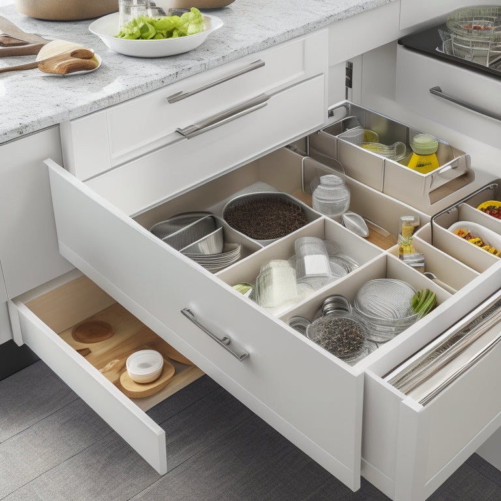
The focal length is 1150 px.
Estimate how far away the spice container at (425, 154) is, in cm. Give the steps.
Endpoints: (423, 133), (423, 174)
Physical size ≈ 9.2 cm
Size in pixels = 174 - 133 = 41 px
Depth = focal length × physical size / size in pixels = 1150 × 9.2 / 41 = 258.0 cm
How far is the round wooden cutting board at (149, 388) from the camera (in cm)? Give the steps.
Endpoints: (118, 386), (175, 371)
Physical size ≈ 11.9 cm
Size in pixels = √((175 - 118)² + (386 - 371)²) = 59 px
Depth = focal length × physical size / size in pixels = 1150 × 11.9 / 59 = 231.9 cm
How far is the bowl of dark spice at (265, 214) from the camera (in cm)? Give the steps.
Endpoints: (222, 217), (307, 217)
Physical size ≈ 18.8 cm
Size in pixels = 307 - 222 = 85 px
Depth = focal length × physical size / size in pixels = 1150 × 18.8 / 85 = 254.4 cm
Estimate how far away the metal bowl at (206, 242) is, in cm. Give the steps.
Endpoints: (180, 252), (222, 227)
Physical size ≈ 10.4 cm
Size in pixels = √((222 - 180)² + (252 - 227)²) = 49 px
Depth = focal length × physical size / size in pixels = 1150 × 10.4 / 49 = 244.1 cm
